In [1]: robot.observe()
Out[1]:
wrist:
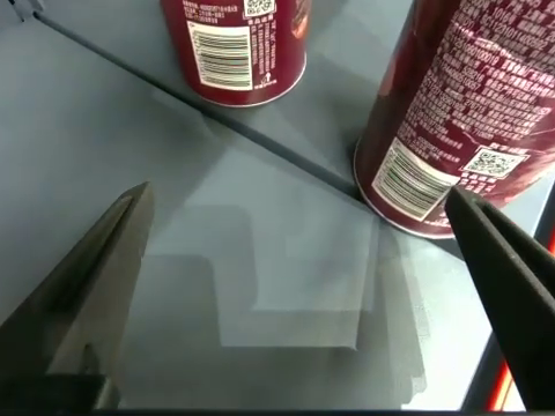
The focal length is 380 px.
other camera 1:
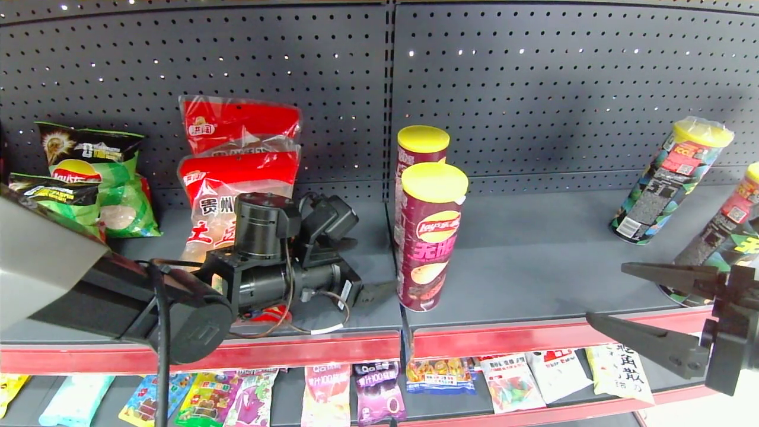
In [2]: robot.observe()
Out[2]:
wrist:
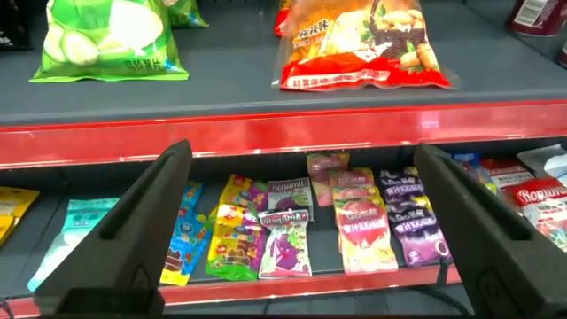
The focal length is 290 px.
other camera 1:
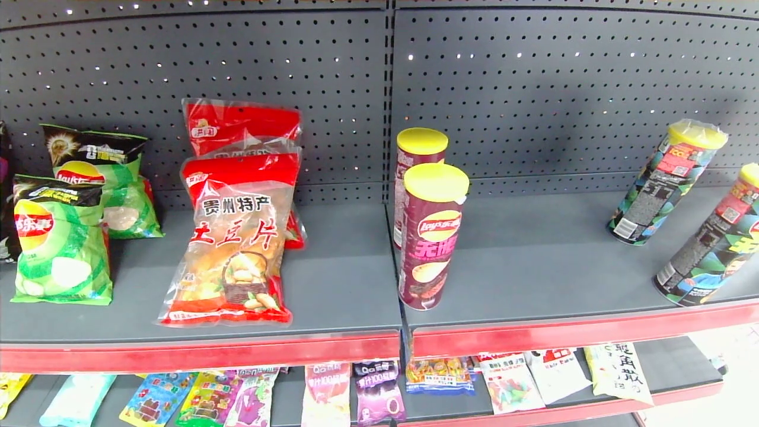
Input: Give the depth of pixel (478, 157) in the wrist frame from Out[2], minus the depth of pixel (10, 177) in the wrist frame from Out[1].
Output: 61.9 cm
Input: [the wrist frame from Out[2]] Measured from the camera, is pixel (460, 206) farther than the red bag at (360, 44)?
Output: No
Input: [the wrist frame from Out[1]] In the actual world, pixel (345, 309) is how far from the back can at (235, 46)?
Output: 11.4 cm
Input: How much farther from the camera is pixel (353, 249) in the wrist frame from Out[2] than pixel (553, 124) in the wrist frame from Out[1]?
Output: 51.9 cm
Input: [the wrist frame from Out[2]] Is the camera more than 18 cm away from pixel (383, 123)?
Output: Yes
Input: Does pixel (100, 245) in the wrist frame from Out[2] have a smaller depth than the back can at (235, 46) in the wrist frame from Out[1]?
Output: Yes
